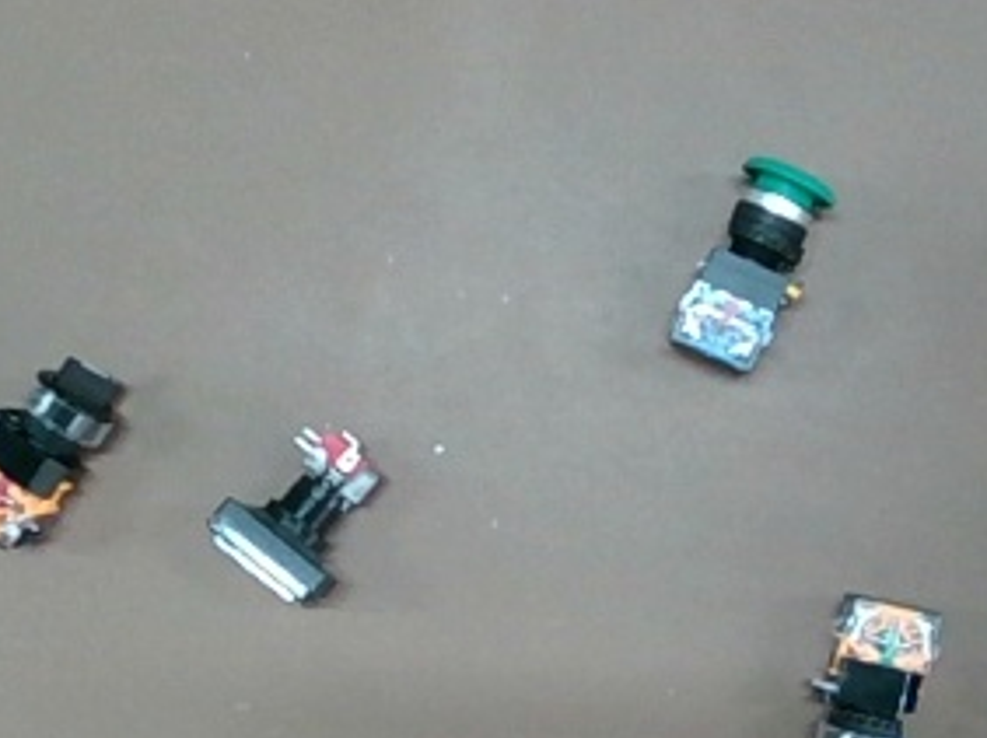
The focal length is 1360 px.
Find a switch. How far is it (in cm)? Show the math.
Location: (344, 484)
Edge pixels: (250, 571), (368, 462)
Apparent size = √((368 − 250)² + (571 − 462)²) = 161 px
Real size ≈ 6.2 cm
Distance from the camera = focal length × real size ÷ apparent size = 1360 × 6.2 ÷ 161 = 52.4 cm
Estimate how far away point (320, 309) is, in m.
0.55
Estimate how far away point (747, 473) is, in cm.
54.0
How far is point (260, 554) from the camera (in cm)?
52.2
